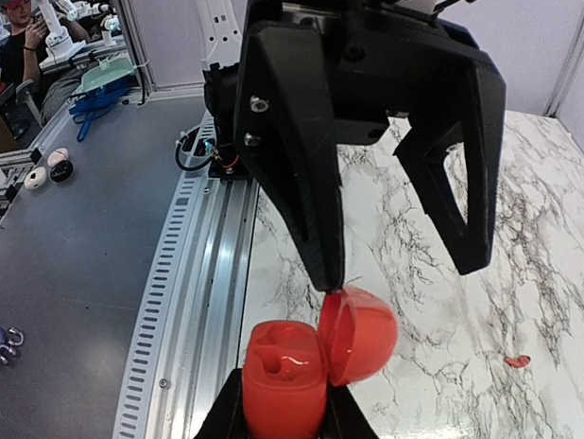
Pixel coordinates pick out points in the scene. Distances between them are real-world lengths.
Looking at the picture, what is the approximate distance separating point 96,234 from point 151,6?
0.466 meters

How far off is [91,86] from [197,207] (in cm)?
51.7

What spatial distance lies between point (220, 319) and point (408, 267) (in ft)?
0.758

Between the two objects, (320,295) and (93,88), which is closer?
(320,295)

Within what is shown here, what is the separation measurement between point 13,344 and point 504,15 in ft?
3.417

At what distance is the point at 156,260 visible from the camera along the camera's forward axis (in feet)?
1.297

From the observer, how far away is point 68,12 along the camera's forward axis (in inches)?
30.65

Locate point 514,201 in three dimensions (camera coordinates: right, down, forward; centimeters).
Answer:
(35.9, -2.8, 44.1)

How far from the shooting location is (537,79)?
0.602m

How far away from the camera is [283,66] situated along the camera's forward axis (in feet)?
0.277

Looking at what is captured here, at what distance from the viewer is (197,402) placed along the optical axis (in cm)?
28.8

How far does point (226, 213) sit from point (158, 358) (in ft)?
0.695

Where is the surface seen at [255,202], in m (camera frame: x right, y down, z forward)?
(-0.051, -0.023, 0.453)

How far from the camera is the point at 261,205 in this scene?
0.446 m

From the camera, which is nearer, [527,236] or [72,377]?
[72,377]

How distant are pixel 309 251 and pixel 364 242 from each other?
31.9 centimetres

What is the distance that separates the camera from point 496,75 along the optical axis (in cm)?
10.5

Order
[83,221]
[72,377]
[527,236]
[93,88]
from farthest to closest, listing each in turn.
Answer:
1. [93,88]
2. [83,221]
3. [527,236]
4. [72,377]

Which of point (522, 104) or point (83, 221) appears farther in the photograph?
point (522, 104)

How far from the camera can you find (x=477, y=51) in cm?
10.9

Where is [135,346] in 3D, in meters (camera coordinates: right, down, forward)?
(-0.178, 0.146, 0.324)

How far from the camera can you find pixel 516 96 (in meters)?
0.648

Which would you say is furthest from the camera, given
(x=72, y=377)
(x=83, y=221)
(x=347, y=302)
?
(x=83, y=221)
